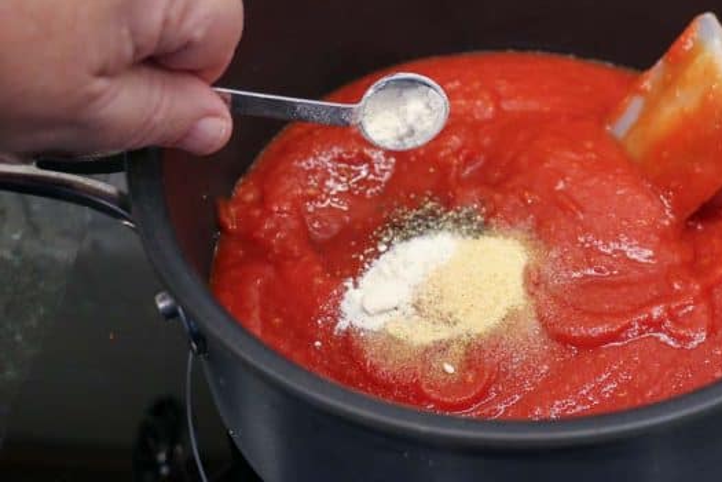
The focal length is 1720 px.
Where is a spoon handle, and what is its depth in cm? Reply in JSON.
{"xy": [288, 108], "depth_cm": 50.4}
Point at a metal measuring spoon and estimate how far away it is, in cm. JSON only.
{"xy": [376, 112], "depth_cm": 55.8}
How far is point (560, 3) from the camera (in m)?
0.607
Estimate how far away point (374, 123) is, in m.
0.555
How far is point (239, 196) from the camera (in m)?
0.578
